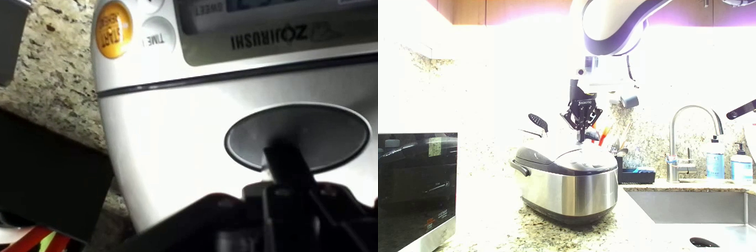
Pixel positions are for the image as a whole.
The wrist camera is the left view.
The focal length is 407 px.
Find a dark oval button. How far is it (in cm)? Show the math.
Location: (331, 133)
Endpoints: (226, 134), (368, 140)
Size in the image = √((368 - 226)² + (140 - 134)²) = 142 px
Real size ≈ 5.9 cm
Depth = focal length · real size / size in the image = 407 · 5.9 / 142 = 16.9 cm
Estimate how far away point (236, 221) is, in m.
0.118
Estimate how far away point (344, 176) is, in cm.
17.9
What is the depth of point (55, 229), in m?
0.374
